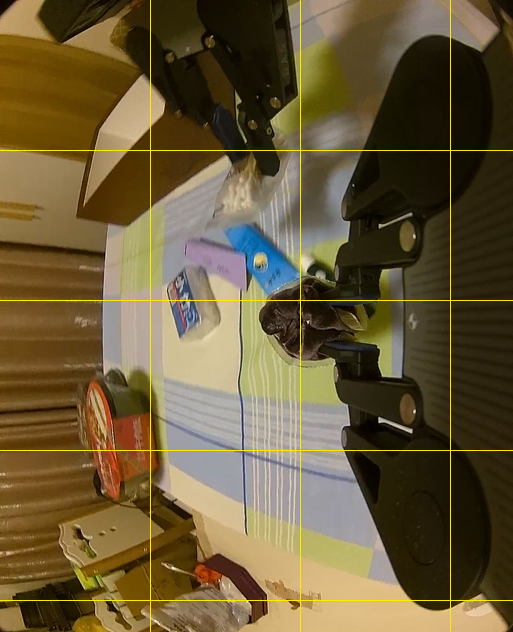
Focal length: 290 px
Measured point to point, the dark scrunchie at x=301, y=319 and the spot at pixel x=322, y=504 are 21.3 cm apart.
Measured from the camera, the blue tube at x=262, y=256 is 29.6 cm away.
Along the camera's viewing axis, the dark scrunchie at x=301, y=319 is 14.8 cm out.
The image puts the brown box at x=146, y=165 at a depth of 35.9 cm.
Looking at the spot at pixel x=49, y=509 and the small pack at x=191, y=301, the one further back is the spot at pixel x=49, y=509.
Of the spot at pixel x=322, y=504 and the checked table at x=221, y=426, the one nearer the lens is the spot at pixel x=322, y=504.
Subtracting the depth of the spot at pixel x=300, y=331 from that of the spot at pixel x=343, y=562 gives 6.9 cm.
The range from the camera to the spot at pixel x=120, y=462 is 38.1 cm.
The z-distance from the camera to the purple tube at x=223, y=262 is 32.9 cm.
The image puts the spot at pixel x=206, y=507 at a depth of 36.8 cm.
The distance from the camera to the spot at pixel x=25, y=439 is 104.4 cm.
